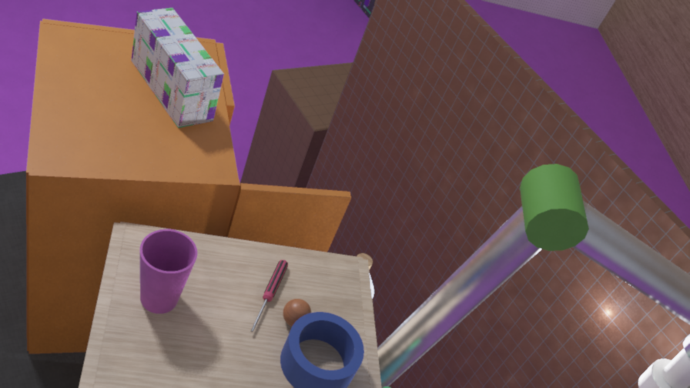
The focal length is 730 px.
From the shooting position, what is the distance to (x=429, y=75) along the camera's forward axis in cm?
164.4

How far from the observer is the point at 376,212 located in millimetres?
1915

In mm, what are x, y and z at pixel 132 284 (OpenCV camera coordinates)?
(-289, 123, 988)

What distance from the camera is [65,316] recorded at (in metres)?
1.243

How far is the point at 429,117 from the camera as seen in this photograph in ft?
5.478

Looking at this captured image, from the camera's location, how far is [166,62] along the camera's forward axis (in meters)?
1.117

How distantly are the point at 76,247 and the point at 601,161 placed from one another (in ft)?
2.963

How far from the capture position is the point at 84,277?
1.177m

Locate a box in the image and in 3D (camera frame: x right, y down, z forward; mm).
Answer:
(175, 67), at (-255, -191, 1096)

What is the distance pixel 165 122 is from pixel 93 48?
0.674 ft

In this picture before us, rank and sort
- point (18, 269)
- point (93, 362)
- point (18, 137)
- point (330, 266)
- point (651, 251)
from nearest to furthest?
1. point (93, 362)
2. point (651, 251)
3. point (330, 266)
4. point (18, 269)
5. point (18, 137)

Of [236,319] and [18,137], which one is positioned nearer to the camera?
[236,319]

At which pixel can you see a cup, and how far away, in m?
(169,258), 0.968 m

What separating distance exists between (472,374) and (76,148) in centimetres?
106.9

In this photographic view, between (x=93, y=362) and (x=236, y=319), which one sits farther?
(x=236, y=319)

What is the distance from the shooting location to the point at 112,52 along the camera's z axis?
1.223 metres

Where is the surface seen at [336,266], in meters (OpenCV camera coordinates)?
(-0.012, 0.112, 1.120)

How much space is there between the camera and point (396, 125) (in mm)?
1778

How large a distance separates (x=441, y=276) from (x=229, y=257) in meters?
0.785

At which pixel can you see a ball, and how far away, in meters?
(295, 310), 0.993 meters
